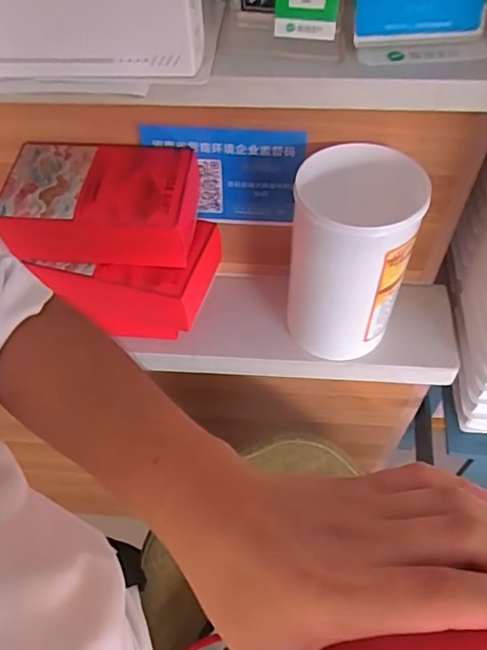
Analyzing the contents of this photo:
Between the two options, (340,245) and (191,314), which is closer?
(340,245)

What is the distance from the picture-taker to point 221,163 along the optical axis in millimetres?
583

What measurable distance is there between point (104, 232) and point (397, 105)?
29.6cm

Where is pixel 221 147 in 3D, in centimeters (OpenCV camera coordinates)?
(-2.4, -18.7, 57.1)

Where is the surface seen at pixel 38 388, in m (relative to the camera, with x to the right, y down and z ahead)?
(-0.116, 0.037, 0.287)

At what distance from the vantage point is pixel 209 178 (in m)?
0.600

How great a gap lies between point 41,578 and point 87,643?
0.045 meters

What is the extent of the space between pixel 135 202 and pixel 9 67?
0.150m

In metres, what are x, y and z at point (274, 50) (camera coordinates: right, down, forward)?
(0.028, -0.243, 0.486)

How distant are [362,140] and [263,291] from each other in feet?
0.853

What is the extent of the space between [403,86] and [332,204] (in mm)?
140

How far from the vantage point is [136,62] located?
45.0 centimetres

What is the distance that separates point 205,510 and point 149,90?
388 mm

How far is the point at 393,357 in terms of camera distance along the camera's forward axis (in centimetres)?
63.3

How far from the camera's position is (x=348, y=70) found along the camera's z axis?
46.6 centimetres

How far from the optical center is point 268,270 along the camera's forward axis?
71.8cm

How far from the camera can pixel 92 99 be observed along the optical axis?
474 millimetres

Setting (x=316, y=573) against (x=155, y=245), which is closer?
(x=316, y=573)

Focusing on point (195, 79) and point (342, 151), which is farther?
point (342, 151)

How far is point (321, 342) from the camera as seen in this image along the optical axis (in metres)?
0.627

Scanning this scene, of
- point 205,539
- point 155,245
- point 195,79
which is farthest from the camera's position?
point 155,245

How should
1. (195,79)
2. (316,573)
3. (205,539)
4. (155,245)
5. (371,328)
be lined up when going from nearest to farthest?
(316,573), (205,539), (195,79), (155,245), (371,328)

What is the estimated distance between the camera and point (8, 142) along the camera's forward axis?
23.02 inches
